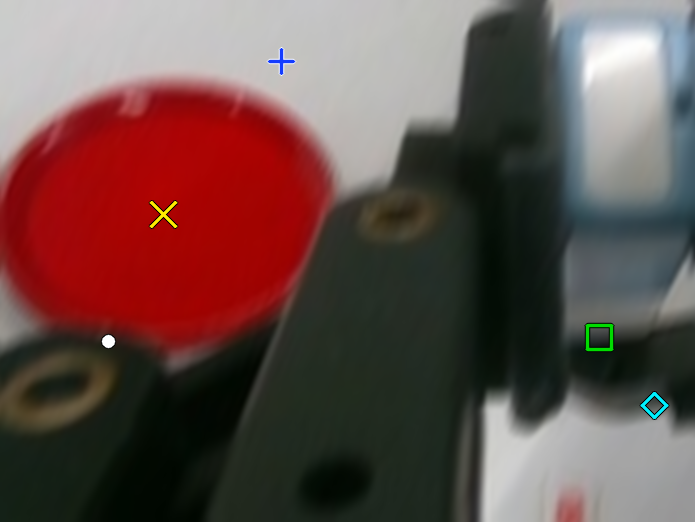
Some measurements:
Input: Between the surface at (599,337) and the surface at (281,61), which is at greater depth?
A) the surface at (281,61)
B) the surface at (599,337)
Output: A
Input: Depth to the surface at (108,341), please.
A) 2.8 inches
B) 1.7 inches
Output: A
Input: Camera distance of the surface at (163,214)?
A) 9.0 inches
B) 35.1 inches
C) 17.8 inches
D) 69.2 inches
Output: A
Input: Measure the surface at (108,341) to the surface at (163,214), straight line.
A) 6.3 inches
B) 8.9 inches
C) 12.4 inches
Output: A
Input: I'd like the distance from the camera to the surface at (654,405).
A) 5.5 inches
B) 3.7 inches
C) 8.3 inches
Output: A
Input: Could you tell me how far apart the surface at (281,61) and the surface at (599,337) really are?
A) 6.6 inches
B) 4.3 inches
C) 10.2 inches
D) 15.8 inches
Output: A
